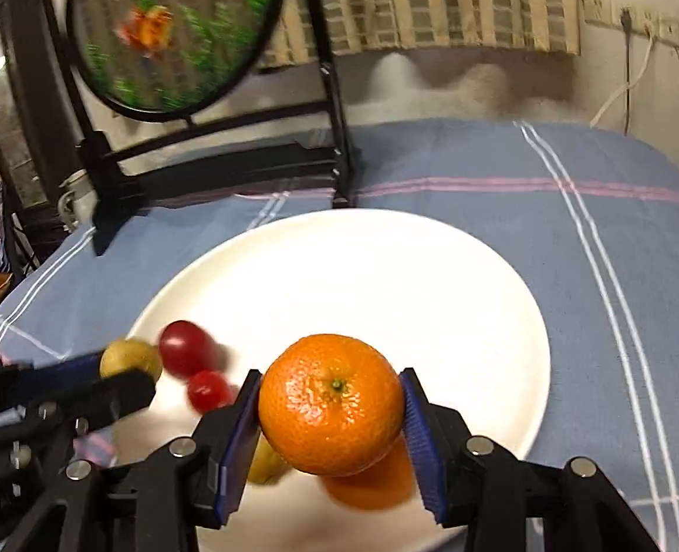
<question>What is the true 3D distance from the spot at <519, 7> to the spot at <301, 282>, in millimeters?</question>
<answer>791 millimeters.</answer>
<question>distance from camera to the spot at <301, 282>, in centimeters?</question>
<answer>27.0 centimeters.</answer>
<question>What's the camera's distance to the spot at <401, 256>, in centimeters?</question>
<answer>25.8 centimeters.</answer>
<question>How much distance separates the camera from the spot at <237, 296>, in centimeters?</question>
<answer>26.8 centimeters.</answer>
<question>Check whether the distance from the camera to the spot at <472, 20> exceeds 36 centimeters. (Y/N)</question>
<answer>Y.</answer>
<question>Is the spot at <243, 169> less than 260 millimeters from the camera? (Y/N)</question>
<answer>N.</answer>
